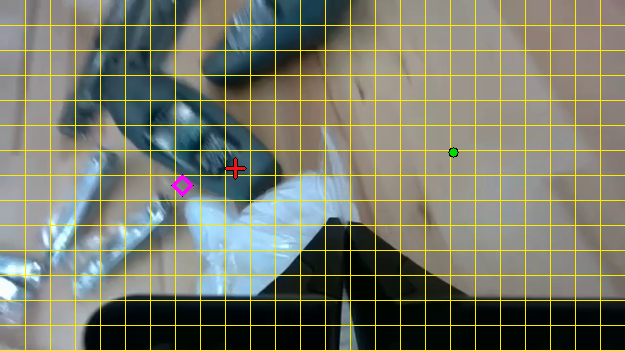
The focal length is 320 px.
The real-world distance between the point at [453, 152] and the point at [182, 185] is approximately 155 millimeters.
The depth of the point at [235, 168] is 160 millimeters.
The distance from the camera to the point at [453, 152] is 152 millimeters.
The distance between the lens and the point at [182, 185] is 196 millimeters.
